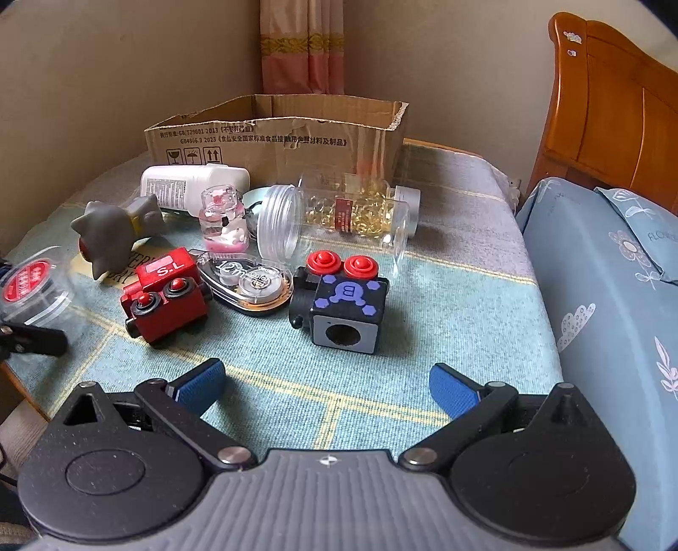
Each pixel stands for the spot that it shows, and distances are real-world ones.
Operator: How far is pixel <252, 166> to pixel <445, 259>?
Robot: Around 184 mm
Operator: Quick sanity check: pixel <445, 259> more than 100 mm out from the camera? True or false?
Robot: True
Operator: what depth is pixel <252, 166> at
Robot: Around 265 mm
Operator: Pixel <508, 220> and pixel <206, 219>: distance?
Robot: Around 283 mm
